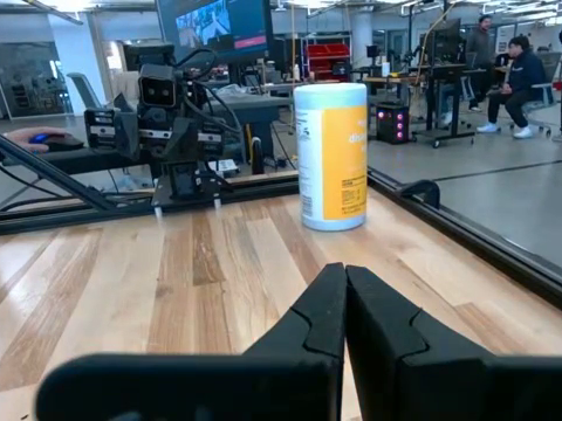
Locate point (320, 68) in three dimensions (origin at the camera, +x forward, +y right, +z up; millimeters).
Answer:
(4891, 509, 1829)

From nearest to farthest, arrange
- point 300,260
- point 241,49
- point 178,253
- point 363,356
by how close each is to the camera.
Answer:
point 363,356
point 300,260
point 178,253
point 241,49

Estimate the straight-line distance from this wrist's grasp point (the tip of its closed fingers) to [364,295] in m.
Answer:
0.026

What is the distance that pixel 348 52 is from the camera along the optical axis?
191.87 inches

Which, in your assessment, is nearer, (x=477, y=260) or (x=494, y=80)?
(x=477, y=260)

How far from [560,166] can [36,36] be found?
591.6 centimetres

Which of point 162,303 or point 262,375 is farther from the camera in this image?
point 162,303

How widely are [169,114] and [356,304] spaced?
512 mm

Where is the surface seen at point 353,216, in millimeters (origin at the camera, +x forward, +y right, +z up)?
(586, 112, -10)

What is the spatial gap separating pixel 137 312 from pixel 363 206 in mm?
356

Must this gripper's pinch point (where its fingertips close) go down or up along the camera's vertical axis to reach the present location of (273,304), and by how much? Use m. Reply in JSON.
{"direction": "down", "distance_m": 0.085}

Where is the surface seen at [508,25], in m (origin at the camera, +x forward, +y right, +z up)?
(4.819, 3.007, 2.453)

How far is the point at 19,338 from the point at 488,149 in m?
5.089

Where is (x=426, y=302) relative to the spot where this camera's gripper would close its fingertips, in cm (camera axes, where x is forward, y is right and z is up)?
(29.1, 13.9, -8.0)

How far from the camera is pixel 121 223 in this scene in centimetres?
68.6

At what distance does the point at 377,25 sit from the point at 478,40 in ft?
4.228

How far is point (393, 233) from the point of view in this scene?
56.7cm

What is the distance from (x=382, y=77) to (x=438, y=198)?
4.684 metres

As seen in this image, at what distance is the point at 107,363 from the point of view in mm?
37

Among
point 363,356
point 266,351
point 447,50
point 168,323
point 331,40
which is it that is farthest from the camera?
point 331,40

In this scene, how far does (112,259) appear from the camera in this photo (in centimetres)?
55.9

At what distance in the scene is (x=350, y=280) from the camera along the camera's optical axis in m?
0.091

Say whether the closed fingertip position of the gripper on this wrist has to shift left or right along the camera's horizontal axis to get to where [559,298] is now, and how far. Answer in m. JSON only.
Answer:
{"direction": "right", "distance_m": 0.266}

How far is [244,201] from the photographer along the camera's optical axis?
0.753 metres

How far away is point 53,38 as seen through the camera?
15.047 feet

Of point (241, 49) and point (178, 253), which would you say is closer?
point (178, 253)

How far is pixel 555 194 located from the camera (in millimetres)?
3037
